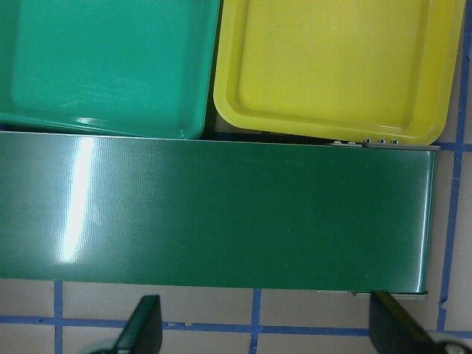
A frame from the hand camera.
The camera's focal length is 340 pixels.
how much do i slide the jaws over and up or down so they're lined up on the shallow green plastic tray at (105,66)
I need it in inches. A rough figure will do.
7 inches left / 6 inches up

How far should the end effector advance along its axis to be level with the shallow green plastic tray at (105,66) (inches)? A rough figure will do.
approx. 10 inches

